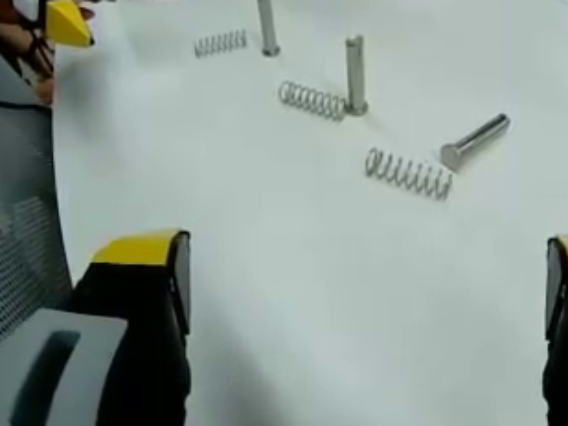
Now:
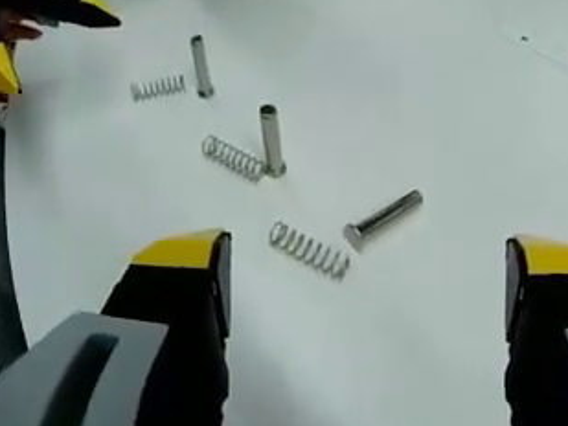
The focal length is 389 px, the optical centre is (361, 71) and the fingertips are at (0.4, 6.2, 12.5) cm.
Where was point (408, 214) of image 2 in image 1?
[498, 137]
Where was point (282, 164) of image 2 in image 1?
[364, 103]
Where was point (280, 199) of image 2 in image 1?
[367, 133]
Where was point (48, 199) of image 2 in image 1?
[108, 153]
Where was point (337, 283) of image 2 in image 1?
[441, 203]
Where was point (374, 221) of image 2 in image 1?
[468, 141]
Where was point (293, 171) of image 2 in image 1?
[374, 110]
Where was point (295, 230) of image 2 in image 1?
[391, 155]
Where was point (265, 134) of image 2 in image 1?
[350, 69]
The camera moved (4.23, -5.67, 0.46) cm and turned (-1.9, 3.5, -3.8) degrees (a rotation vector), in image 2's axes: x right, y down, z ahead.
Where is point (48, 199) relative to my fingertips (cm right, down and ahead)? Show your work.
Match in image 1: (108, 153)
Lens distortion: too large to triangulate
Estimated depth ≈ 21.7 cm
Right of the camera ≈ -24.3 cm
Down from the camera ≈ 9.9 cm
From the fingertips = (right, down, depth) − fingertips = (-24.3, 9.9, 21.7) − (0.4, 6.2, 12.5) = (-24.7, 3.7, 9.2) cm
Between the fingers? no
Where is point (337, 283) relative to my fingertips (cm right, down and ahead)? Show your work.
Match in image 1: (441, 203)
Lens distortion: too large to triangulate
Estimated depth ≈ 20.9 cm
Right of the camera ≈ -1.5 cm
Down from the camera ≈ 12.8 cm
From the fingertips = (right, down, depth) − fingertips = (-1.5, 12.8, 20.9) − (0.4, 6.2, 12.5) = (-1.9, 6.6, 8.4) cm
Between the fingers? no
